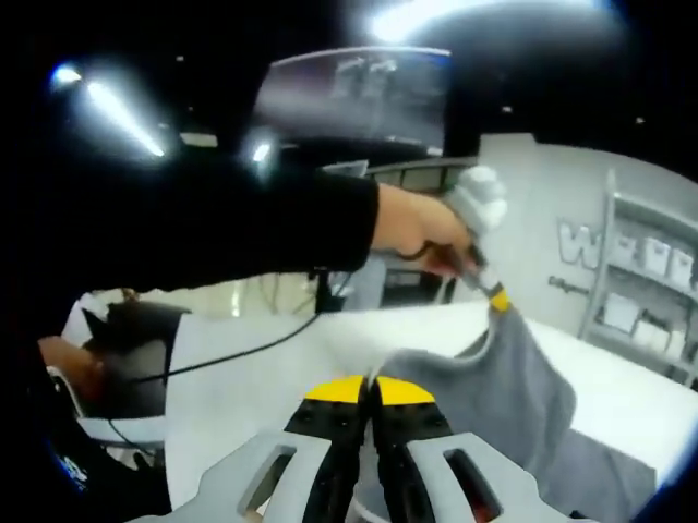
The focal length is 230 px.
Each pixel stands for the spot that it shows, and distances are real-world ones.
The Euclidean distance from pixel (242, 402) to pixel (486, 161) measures 3262 millimeters.
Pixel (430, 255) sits 298 millimeters from the camera.
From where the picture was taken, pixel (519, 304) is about 2165 millimeters away.
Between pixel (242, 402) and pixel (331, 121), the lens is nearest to pixel (242, 402).
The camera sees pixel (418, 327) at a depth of 594 millimeters.
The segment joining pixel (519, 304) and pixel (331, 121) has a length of 2599 millimeters.
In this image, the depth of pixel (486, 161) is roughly 2457 millimeters.
